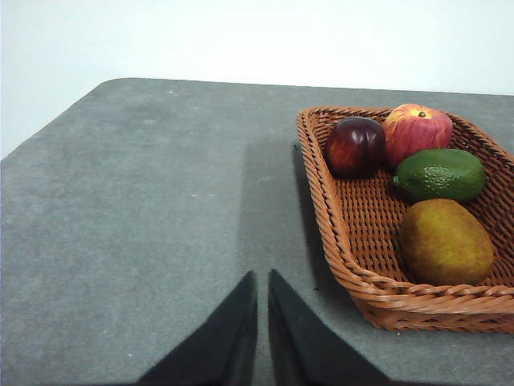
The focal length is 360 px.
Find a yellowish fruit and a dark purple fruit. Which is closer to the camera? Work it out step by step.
Yellowish fruit: at (446, 242), depth ≈ 25.3 cm
Dark purple fruit: at (354, 146), depth ≈ 36.3 cm
Compare the depths: 25.3 < 36.3
Closer to the camera: yellowish fruit
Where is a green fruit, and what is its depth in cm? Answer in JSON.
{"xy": [440, 174], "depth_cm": 32.6}
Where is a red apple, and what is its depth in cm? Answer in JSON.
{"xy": [416, 131], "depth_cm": 36.5}
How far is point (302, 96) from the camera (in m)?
0.659
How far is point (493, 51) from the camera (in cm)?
68.7
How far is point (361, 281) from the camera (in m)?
0.199
